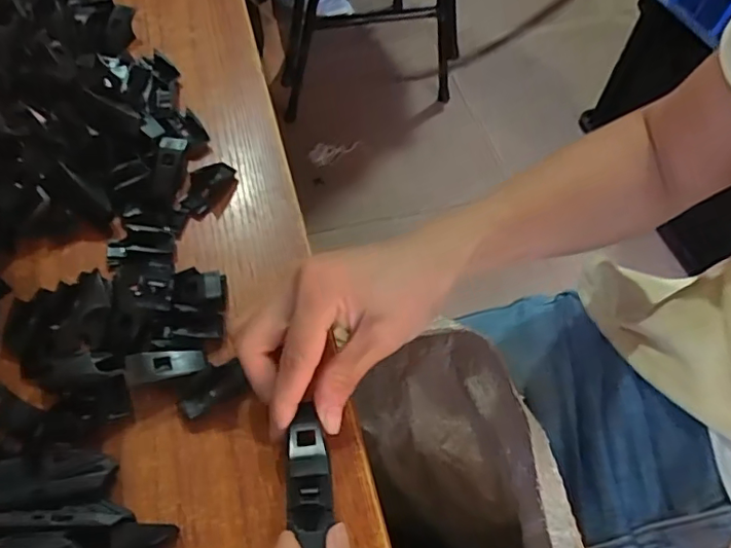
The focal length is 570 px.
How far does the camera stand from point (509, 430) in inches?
15.25

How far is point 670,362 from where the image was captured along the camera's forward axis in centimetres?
35.8

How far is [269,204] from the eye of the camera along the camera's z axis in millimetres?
365

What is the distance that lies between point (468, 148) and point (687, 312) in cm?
98.4

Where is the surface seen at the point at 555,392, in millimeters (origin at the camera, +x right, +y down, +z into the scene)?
(131, 84, 419)

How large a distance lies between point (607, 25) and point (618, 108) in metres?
0.432

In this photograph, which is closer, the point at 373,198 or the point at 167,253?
the point at 167,253

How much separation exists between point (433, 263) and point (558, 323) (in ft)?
0.669

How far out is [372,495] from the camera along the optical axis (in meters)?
0.274

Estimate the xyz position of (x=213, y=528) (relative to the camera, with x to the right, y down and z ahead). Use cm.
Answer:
(-7.2, 12.0, 25.8)

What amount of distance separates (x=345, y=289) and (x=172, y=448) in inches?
4.75

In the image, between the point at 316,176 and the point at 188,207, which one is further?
the point at 316,176

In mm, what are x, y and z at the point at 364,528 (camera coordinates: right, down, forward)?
(-1, 119, 264)

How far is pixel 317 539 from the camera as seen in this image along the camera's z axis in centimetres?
24.2

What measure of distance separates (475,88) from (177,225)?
3.525 feet

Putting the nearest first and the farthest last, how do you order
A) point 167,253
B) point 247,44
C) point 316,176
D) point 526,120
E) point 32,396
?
point 32,396, point 167,253, point 247,44, point 316,176, point 526,120

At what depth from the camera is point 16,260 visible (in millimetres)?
329

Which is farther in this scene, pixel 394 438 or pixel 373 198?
pixel 373 198

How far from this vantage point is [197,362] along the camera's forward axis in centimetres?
29.2

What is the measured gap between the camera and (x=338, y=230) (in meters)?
1.084

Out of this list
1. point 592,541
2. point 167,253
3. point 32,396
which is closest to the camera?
point 32,396

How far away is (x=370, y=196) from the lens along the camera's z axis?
1.172m

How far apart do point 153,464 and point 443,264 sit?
0.175 meters
